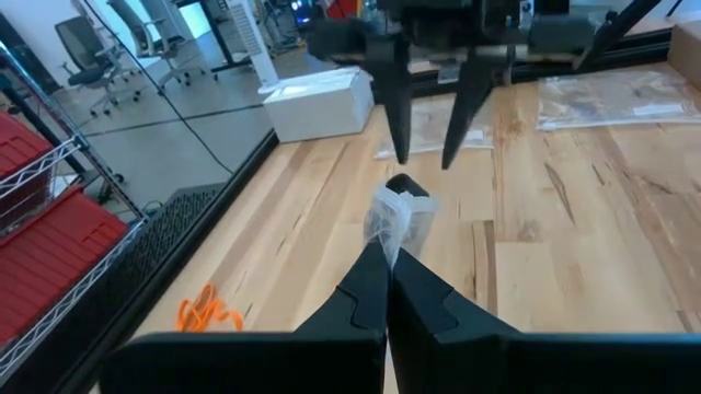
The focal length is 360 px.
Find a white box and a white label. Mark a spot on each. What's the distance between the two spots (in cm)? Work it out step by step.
White box: at (320, 105), depth ≈ 56.7 cm
White label: at (655, 108), depth ≈ 42.1 cm
Difference across the image ≈ 41.7 cm
Depth difference = 56.7 - 42.1 = 14.6 cm
Distance = sqrt(difference across the image^2 + depth difference^2) = sqrt(41.7^2 + 14.6^2) = 44.2 cm
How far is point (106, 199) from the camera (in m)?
2.309
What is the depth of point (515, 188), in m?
0.385
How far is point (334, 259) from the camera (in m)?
0.377
